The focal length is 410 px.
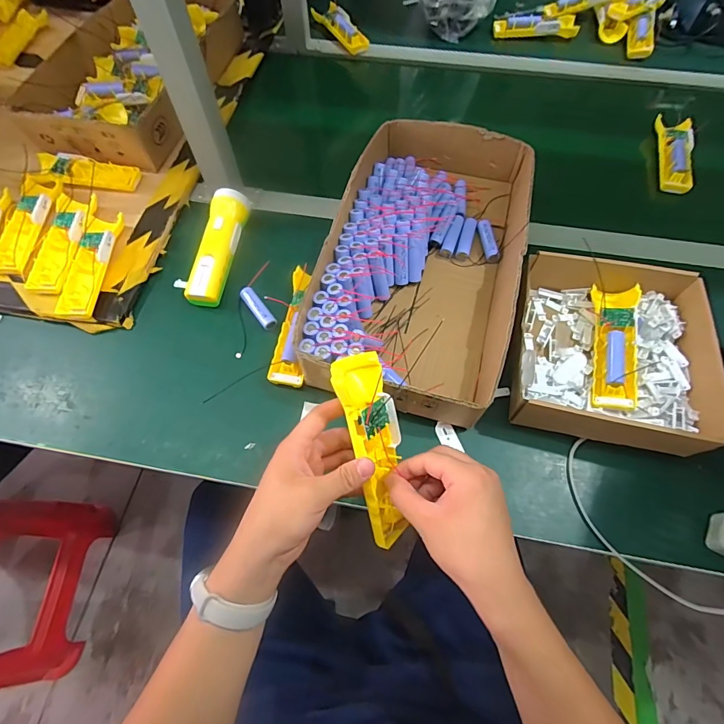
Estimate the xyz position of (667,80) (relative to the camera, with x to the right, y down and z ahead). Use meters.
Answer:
(0.580, -0.534, 0.774)

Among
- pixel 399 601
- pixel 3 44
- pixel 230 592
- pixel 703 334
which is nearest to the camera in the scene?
pixel 230 592

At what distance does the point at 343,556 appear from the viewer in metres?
1.061

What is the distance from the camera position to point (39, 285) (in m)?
0.543

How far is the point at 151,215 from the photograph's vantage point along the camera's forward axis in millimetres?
621

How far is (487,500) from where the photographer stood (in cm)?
29.1

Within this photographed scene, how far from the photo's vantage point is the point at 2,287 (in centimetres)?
55.8

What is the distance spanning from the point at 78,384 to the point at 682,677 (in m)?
1.448

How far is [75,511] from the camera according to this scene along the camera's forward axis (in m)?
1.007

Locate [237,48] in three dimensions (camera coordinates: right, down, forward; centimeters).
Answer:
(-24.8, -62.6, 81.5)

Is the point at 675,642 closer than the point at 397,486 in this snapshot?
No

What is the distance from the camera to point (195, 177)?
651 millimetres

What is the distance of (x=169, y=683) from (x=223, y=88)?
2.917 feet

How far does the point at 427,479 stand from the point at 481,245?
14.37 inches

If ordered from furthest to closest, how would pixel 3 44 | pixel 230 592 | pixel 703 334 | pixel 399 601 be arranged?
1. pixel 3 44
2. pixel 399 601
3. pixel 703 334
4. pixel 230 592

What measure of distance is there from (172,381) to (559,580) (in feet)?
3.550

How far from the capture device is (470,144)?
60.2cm

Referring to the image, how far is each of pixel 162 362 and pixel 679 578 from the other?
1416 millimetres

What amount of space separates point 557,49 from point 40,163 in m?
0.998

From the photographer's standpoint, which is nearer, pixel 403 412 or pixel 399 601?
pixel 403 412

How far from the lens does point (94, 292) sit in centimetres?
53.4

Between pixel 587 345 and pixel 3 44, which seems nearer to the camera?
pixel 587 345

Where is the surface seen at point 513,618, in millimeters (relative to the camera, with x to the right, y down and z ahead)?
(102, 172, 274)
